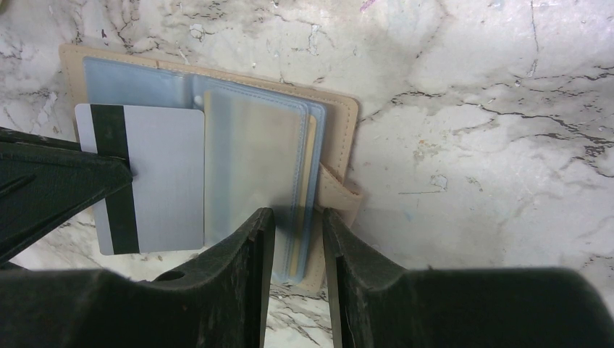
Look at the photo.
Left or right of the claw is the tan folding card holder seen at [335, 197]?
Right.

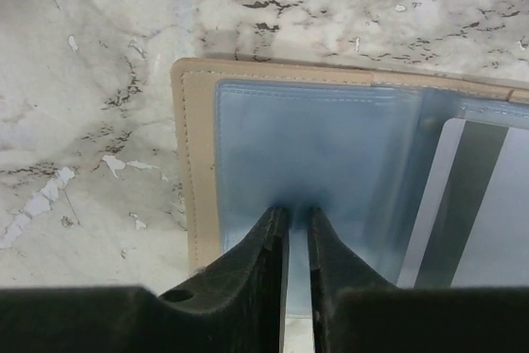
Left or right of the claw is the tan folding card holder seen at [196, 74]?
Left.

